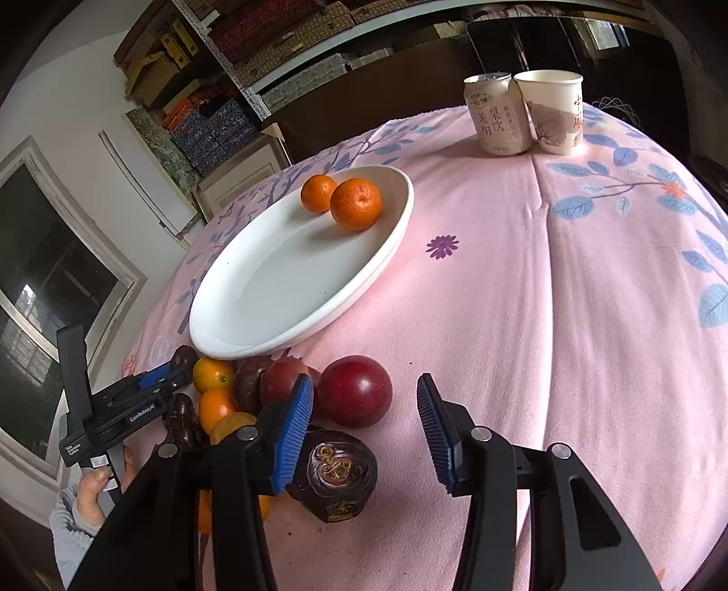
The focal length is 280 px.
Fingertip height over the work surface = 2.6 centimetres
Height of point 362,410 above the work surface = 2.4 centimetres
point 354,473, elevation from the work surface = 2.1 centimetres
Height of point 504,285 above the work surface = 0.0 centimetres
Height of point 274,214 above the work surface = 2.9 centimetres
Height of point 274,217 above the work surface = 2.6 centimetres
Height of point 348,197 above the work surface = 4.4 centimetres
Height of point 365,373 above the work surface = 3.0 centimetres
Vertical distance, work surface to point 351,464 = 2.2 centimetres
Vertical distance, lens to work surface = 13.6 centimetres
